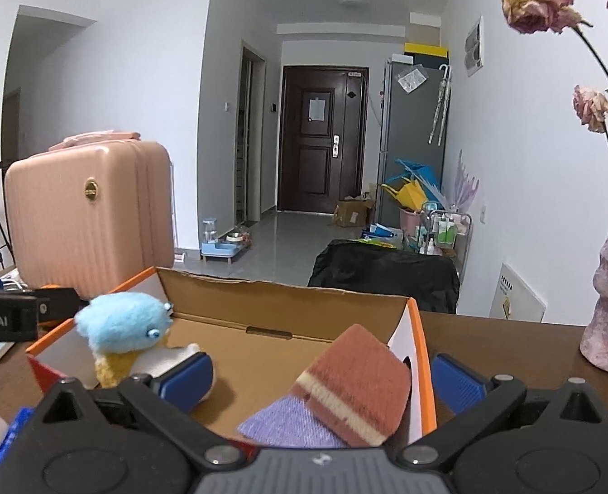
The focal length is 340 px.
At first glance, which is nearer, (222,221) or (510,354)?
(510,354)

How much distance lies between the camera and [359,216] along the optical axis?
4144mm

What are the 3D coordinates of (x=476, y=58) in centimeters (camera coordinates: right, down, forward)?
(100.0, -115.9, 159.7)

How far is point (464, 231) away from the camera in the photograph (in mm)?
1724

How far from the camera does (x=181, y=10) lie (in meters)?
2.22

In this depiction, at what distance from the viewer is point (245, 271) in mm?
2725

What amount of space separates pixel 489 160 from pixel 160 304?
170.6 cm

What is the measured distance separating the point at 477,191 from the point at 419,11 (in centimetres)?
241.9

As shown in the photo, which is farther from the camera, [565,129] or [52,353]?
[565,129]

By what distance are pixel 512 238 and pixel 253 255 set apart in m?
2.30

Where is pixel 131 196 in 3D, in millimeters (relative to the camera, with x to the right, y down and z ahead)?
(-227, -70, 400)

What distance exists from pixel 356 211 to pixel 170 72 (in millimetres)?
2690

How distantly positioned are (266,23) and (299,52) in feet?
2.44

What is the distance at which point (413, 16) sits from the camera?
282.6 centimetres

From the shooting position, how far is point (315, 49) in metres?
4.06

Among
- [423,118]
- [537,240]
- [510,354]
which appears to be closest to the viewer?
[510,354]

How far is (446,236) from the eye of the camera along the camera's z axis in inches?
66.30

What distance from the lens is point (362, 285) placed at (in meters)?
1.14

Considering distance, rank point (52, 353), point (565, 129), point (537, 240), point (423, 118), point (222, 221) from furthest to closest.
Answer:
1. point (222, 221)
2. point (423, 118)
3. point (537, 240)
4. point (565, 129)
5. point (52, 353)

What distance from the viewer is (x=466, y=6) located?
1.75 metres

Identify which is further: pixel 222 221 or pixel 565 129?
pixel 222 221

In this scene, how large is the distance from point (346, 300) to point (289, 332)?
87 millimetres

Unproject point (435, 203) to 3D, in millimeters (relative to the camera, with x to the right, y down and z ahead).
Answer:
(852, -296, 2081)
